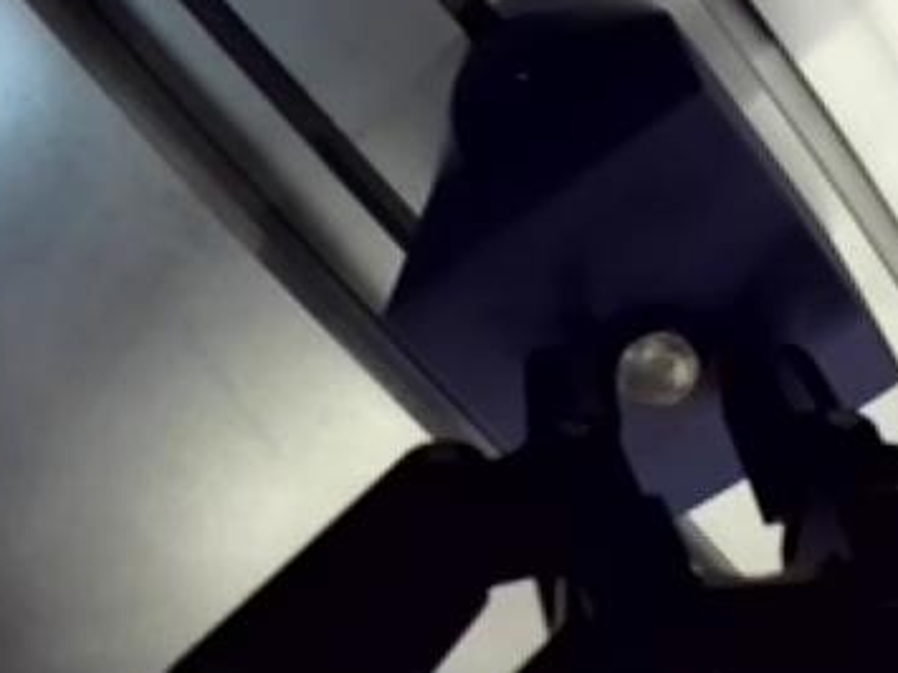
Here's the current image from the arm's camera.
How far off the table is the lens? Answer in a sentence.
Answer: The camera is at 22.3 cm.
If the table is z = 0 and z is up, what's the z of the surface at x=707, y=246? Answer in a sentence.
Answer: It's 6.3 cm up.
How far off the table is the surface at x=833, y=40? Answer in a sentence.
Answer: Its height is 0.0 cm.
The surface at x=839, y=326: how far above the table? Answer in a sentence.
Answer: Its height is 6.4 cm.
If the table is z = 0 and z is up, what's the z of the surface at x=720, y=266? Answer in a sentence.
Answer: Its height is 6.3 cm.
